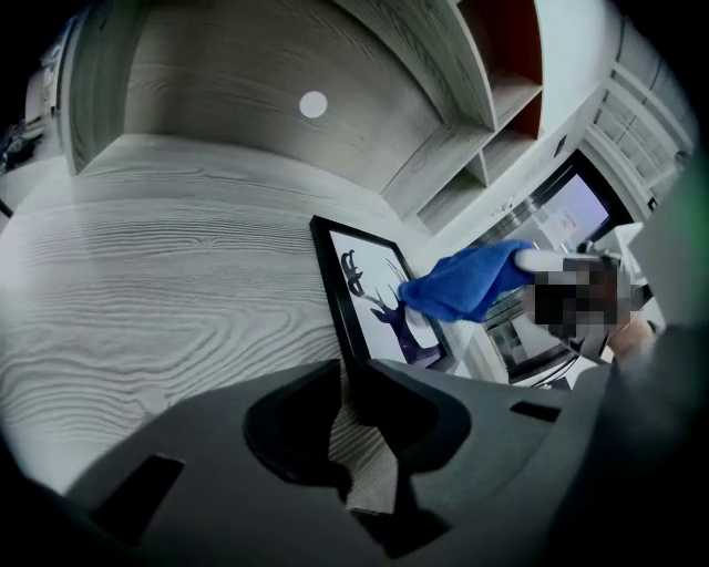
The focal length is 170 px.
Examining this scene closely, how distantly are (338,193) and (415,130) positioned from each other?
0.280 meters

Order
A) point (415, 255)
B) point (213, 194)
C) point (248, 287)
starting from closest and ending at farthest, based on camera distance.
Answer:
1. point (248, 287)
2. point (213, 194)
3. point (415, 255)

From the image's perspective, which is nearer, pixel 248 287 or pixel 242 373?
pixel 242 373

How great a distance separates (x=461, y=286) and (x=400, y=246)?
18.0 centimetres

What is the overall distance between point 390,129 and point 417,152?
121 millimetres

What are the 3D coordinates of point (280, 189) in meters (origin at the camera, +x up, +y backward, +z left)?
(0.124, -0.199, 0.099)

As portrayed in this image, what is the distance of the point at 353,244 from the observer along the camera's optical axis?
19.9cm

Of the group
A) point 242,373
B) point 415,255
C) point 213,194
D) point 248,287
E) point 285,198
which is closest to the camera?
point 242,373

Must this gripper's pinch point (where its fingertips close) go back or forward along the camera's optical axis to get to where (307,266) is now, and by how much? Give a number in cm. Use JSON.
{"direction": "forward", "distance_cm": 4.1}

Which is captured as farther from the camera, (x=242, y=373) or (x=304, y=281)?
(x=304, y=281)

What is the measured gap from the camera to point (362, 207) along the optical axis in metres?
0.328

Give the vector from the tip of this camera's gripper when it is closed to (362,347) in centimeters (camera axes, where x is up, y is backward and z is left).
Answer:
(0.2, -1.5, 0.1)

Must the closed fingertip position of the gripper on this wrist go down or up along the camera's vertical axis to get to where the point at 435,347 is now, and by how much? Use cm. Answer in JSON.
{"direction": "down", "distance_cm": 2.4}

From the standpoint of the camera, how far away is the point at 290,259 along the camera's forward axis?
144 millimetres

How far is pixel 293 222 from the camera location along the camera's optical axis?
0.175 meters

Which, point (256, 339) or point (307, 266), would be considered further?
point (307, 266)

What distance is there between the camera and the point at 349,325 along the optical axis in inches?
5.21

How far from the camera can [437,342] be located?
0.184 m

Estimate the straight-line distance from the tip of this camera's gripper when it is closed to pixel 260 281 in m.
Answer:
0.094

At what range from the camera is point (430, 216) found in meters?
0.625

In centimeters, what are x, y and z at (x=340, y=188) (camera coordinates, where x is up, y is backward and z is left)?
(19.5, -32.4, 2.8)

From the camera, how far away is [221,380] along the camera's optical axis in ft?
0.221

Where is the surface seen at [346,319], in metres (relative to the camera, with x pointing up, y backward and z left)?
(-0.031, -0.133, 0.007)

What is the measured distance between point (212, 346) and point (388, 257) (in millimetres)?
213

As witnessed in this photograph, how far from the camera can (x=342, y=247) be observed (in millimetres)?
182

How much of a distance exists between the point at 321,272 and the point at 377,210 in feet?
0.912
